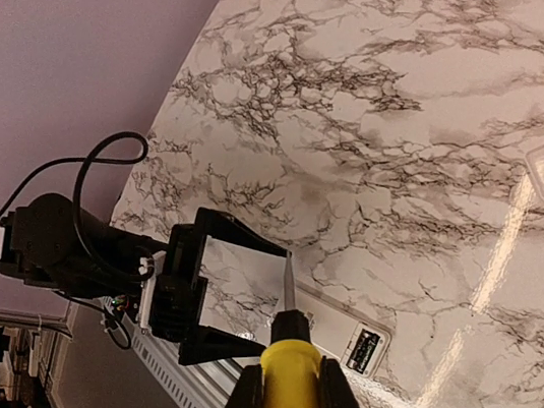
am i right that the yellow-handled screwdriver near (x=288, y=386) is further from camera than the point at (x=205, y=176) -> no
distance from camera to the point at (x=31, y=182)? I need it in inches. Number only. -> 24.5
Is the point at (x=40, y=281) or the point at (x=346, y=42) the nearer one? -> point at (x=40, y=281)
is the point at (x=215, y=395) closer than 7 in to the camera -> no
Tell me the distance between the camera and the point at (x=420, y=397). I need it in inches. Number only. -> 11.5
